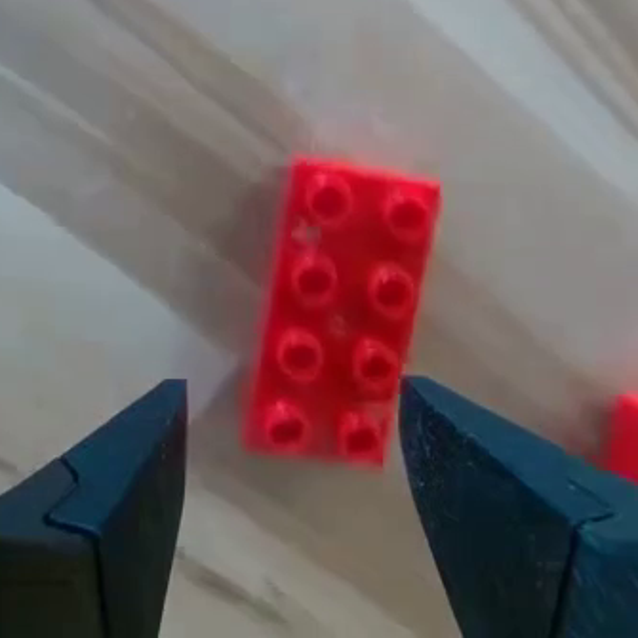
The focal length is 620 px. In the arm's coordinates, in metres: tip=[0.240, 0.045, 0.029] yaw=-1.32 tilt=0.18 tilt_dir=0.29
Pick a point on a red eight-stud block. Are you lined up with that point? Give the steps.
Red eight-stud block: at (343, 309)
Going straight down, the gripper lands at: (293, 366)
Offset right in the picture: about 0.010 m
Offset up in the picture: about 0.012 m
Picture right, in the arm's axes = (cos(yaw), sin(yaw)) = (cos(-1.32), sin(-1.32)) = (0.248, -0.969)
Picture up, in the arm's axes = (-sin(yaw), cos(yaw)) = (0.969, 0.248)
Move = offset right * picture right + offset up * picture up = 0.010 * (0.248, -0.969) + 0.012 * (0.969, 0.248) = (0.014, -0.007) m
Goal = tip + move = (0.240, 0.045) + (0.014, -0.007) = (0.254, 0.038) m
Distance to move = sqrt(0.014^2 + (-0.007)^2) = 0.016 m
Lined up (within 0.02 m)? 0.016 < 0.02, so yes
